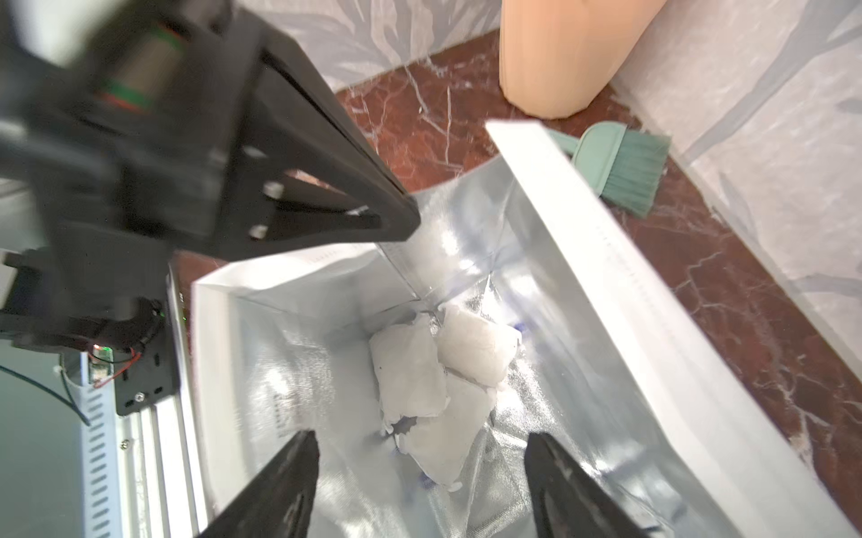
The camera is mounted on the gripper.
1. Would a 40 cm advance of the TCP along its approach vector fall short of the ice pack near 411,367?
no
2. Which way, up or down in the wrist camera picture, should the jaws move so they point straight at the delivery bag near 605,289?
up
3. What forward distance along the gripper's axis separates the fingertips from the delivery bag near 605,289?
3.1 cm
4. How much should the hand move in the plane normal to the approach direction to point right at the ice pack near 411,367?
1.4 cm left, then 15.3 cm down
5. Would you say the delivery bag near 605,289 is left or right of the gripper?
right
